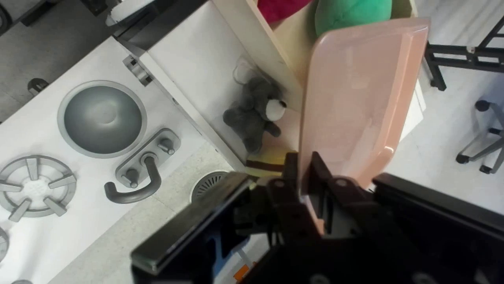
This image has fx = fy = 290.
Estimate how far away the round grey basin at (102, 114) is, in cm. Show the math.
Physical span ≈ 15.8 cm
Edges: (102, 81), (102, 157)
Span in the image = 157 - 81 = 76 px
Distance from the camera = focal length * physical span / span in the image = 290 * 15.8 / 76 = 60.3 cm
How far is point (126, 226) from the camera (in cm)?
118.1
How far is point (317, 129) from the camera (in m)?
0.17
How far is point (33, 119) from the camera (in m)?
0.54
